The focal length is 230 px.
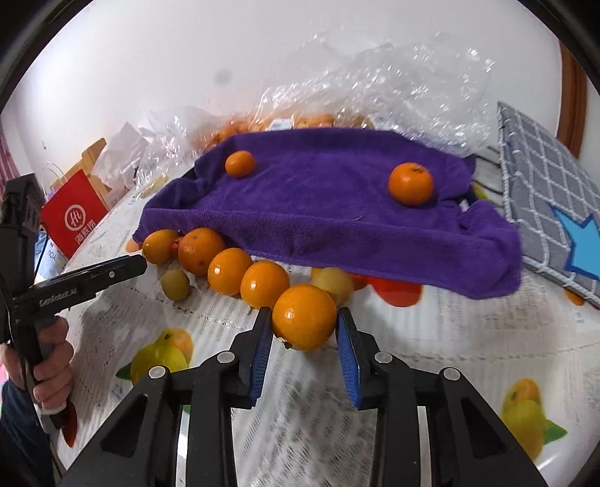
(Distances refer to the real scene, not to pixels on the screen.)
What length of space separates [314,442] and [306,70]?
1.635 ft

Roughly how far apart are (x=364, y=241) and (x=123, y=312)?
22.1 cm

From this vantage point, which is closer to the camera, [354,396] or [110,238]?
[354,396]

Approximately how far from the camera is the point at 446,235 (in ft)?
0.410

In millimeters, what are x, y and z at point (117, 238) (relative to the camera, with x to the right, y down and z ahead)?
(-272, -25, 256)

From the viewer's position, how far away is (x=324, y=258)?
0.164m

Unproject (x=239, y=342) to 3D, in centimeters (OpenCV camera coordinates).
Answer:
(-2.6, 3.6, 8.7)

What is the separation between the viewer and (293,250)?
0.559ft

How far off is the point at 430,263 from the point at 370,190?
10.7 centimetres

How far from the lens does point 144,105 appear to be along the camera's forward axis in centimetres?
47.8

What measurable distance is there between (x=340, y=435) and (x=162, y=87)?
785 millimetres

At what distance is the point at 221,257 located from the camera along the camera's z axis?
0.509ft

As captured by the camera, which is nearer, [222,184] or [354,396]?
[354,396]

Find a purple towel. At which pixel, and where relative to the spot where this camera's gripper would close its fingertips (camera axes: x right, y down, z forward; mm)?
(319, 210), offset (13, -78, 82)

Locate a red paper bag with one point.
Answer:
(75, 217)

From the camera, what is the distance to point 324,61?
0.308m

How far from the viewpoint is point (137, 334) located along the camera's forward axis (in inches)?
5.81

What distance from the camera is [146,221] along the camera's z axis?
0.712ft
